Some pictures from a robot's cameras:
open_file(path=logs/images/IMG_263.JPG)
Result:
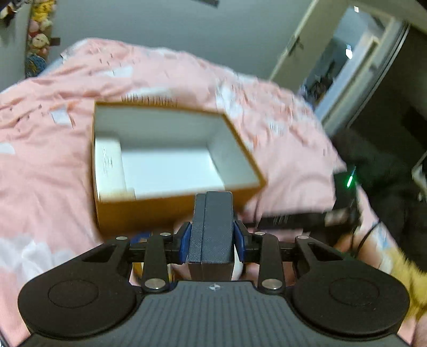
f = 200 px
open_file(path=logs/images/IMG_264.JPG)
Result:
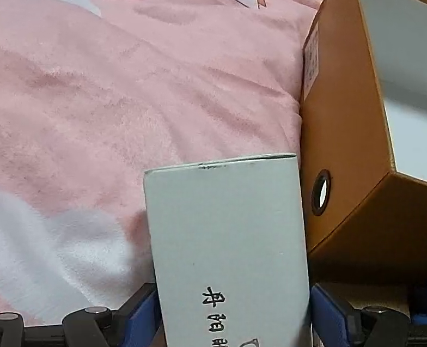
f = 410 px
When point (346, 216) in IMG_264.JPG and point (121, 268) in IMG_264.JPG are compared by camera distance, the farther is point (346, 216) in IMG_264.JPG.
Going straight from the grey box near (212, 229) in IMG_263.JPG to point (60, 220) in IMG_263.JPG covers 8 in.
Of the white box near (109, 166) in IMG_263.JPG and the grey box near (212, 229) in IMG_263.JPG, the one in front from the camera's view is the grey box.
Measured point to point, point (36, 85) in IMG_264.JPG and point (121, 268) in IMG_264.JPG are 4 in apart.
